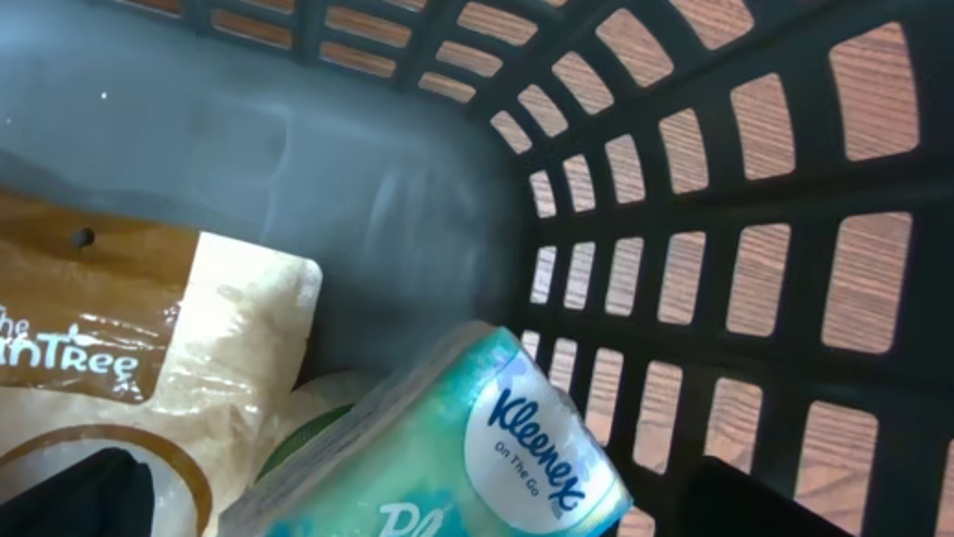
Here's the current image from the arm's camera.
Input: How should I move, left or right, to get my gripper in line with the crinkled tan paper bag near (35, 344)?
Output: Confirmed: left.
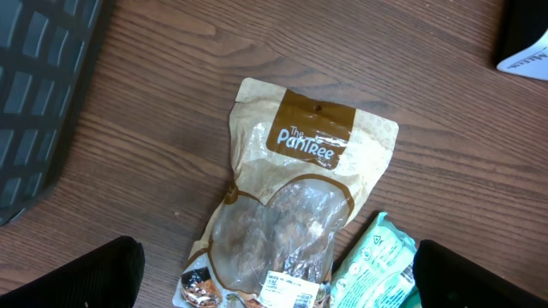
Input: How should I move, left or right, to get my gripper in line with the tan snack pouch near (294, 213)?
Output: Confirmed: right.
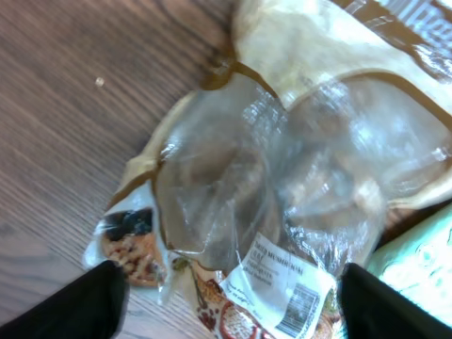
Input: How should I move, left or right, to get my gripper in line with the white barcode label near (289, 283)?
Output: Confirmed: right.
